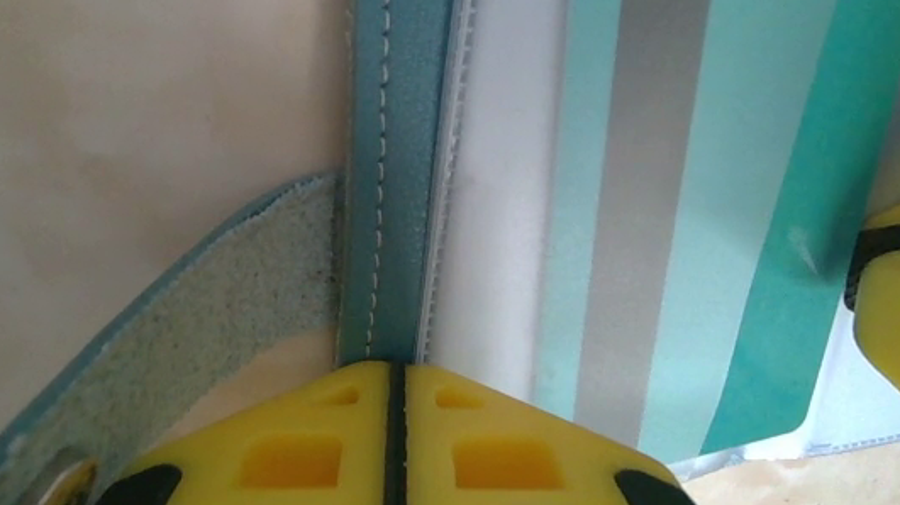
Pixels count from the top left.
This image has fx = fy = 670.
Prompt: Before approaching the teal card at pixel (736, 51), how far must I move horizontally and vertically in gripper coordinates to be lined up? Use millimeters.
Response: The alignment correction needed for the teal card at pixel (736, 51) in the end effector's frame is 44 mm to the right and 46 mm up.

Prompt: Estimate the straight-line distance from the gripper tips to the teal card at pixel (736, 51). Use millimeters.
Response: The separation between the fingertips and the teal card at pixel (736, 51) measures 65 mm.

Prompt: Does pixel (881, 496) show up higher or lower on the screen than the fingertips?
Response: Pixel (881, 496) is lower in the frame.

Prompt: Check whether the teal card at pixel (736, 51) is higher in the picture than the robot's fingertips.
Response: Yes.

